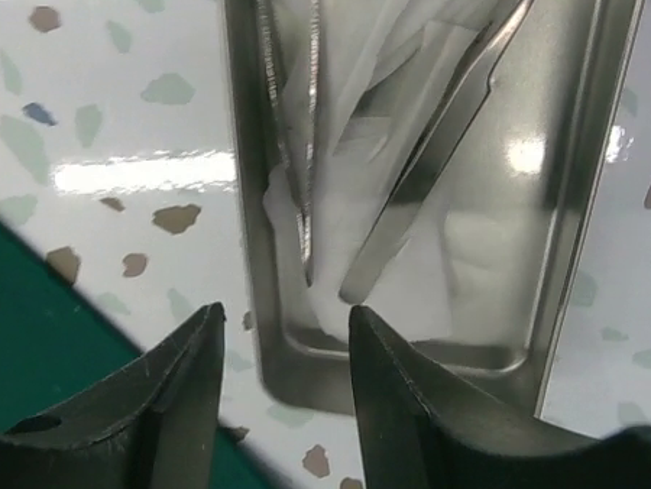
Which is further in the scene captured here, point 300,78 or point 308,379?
point 308,379

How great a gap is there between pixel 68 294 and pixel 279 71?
12.6cm

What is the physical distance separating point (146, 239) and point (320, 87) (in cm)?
8.6

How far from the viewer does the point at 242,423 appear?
0.795 feet

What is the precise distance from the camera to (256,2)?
0.156m

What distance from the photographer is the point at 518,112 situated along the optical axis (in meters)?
0.159

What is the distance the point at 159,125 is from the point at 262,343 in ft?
0.273

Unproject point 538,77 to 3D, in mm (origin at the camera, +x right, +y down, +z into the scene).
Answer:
(56, -44, 154)

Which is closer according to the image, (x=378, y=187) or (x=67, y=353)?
(x=378, y=187)

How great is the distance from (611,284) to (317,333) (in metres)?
0.098

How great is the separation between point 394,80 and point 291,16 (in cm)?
3.3

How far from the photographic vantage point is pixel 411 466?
3.11 inches

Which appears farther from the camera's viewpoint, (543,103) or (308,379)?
(308,379)

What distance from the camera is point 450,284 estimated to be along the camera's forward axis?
0.624 ft

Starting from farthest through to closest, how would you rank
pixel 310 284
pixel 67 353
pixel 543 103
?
pixel 67 353, pixel 310 284, pixel 543 103

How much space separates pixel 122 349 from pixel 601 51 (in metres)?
0.197

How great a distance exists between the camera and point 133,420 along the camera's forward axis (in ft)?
0.240

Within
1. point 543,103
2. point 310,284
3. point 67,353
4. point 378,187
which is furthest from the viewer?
point 67,353

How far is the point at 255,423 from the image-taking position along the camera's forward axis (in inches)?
9.49

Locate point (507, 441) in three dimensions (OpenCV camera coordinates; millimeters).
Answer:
(21, 23, 66)

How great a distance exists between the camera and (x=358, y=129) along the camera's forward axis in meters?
0.169

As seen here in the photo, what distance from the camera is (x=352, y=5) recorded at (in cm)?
15.2

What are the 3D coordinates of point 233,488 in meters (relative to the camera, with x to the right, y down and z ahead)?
(-0.043, 0.114, 0.262)
